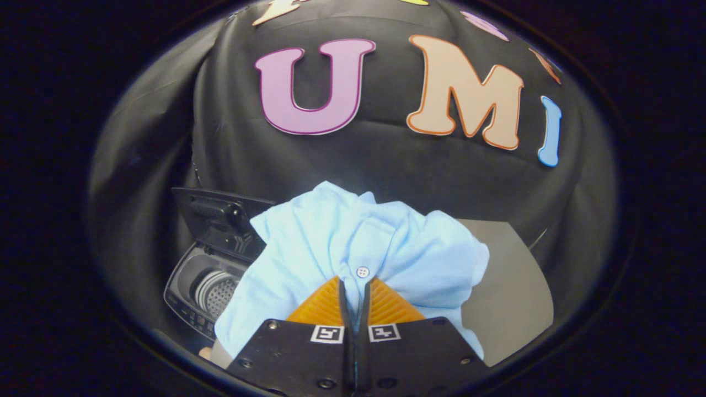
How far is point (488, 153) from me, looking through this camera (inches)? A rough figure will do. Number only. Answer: 13
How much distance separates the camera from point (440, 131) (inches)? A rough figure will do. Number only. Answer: 13
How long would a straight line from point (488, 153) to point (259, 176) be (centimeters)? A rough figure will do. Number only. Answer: 63
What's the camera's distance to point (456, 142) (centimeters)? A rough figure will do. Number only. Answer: 34
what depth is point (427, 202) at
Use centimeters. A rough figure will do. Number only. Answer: 45
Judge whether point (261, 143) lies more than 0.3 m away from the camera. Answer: yes
